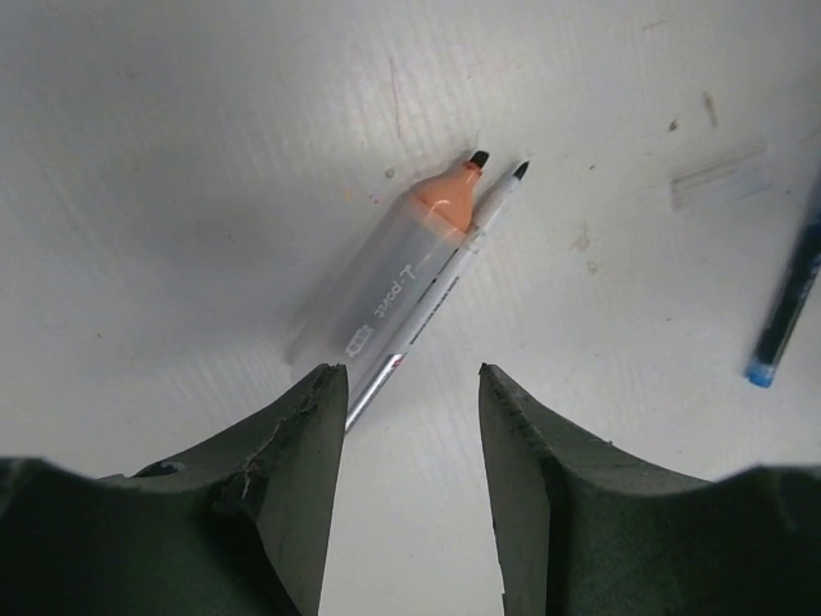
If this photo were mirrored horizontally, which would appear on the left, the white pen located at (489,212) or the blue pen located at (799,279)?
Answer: the blue pen
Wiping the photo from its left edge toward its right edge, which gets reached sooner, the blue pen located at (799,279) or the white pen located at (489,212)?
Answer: the white pen
